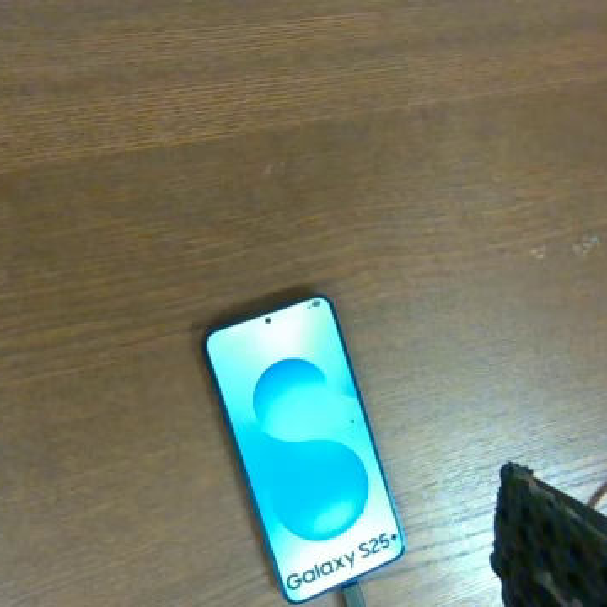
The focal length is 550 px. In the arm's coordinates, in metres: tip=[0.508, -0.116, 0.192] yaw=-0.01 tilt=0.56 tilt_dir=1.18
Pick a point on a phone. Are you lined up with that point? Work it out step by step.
Phone: pixel (306, 452)
Going straight down, the gripper lands at: (160, 389)
Offset right in the picture ≈ 0.078 m
Offset up in the picture ≈ -0.035 m
Picture right, in the arm's axes = (cos(yaw), sin(yaw)) = (cos(-0.01), sin(-0.01)) = (1.000, -0.010)
Picture up, in the arm's axes = (-sin(yaw), cos(yaw)) = (0.010, 1.000)
Move = offset right × picture right + offset up × picture up = 0.078 × (1.000, -0.010) + (-0.035) × (0.010, 1.000) = (0.078, -0.036) m
Target = tip + move = (0.508, -0.116) + (0.078, -0.036) = (0.586, -0.152) m
Distance to move = √(0.078² + (-0.036)²) = 0.086 m
Lined up (within 0.02 m)? 0.086 ≥ 0.02, so no
